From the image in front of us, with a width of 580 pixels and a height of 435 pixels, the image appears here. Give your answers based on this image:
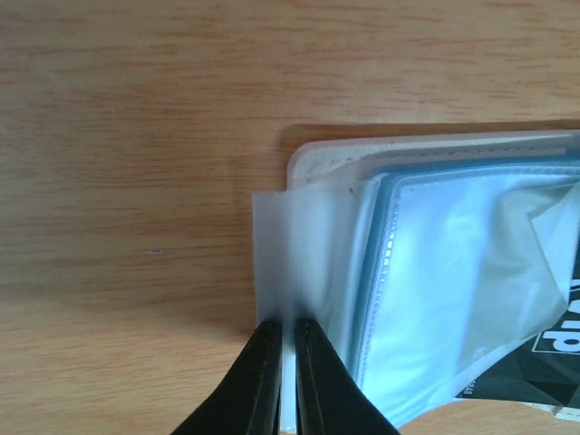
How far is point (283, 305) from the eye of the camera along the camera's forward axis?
0.082 metres

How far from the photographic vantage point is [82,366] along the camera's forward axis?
0.093m

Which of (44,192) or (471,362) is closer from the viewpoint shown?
(44,192)

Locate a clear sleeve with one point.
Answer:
(281,254)

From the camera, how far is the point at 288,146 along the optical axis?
6.6 centimetres

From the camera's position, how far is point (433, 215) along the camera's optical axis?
72 millimetres

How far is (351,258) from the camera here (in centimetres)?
7.6

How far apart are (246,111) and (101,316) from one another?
0.060 m

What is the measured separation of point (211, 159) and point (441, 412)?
14.3 cm

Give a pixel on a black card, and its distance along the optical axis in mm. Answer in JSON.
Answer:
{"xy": [553, 362], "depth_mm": 104}

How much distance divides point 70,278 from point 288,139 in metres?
0.055

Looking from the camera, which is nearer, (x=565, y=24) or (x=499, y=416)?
(x=565, y=24)

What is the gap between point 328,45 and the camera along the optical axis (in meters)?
0.056

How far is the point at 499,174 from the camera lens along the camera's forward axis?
70mm

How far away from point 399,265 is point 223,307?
43 mm

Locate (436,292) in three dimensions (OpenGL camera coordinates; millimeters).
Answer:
(36, -19, -85)

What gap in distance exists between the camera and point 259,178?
69mm

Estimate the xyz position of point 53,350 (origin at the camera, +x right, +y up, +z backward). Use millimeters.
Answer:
(-58, -34, -87)

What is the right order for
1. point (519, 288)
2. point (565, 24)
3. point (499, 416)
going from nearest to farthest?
1. point (565, 24)
2. point (519, 288)
3. point (499, 416)
